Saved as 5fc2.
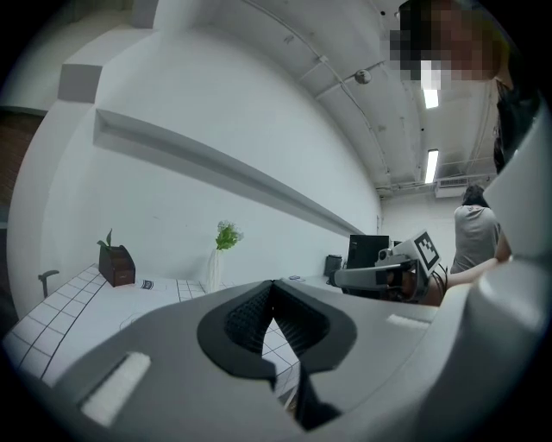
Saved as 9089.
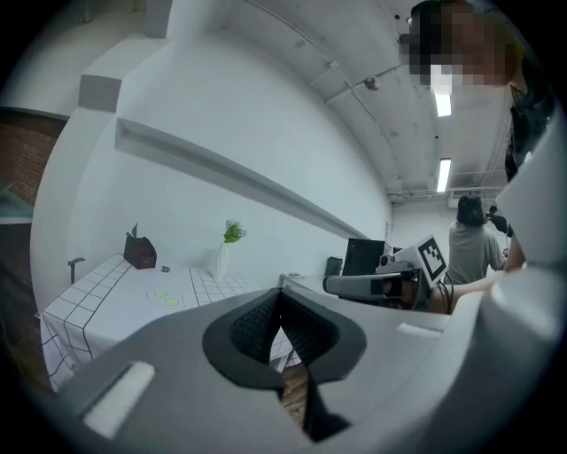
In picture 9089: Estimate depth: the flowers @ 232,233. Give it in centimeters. 72 cm
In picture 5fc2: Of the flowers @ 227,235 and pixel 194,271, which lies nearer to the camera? the flowers @ 227,235
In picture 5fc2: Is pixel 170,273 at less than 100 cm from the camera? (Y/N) Y
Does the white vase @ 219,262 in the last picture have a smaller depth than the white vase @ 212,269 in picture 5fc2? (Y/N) N
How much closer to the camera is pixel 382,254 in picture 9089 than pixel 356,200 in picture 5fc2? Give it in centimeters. 106 cm
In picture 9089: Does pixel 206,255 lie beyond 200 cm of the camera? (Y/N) N
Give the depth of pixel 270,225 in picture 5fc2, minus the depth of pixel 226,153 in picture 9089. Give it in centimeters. 28 cm
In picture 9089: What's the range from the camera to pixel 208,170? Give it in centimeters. 84 cm
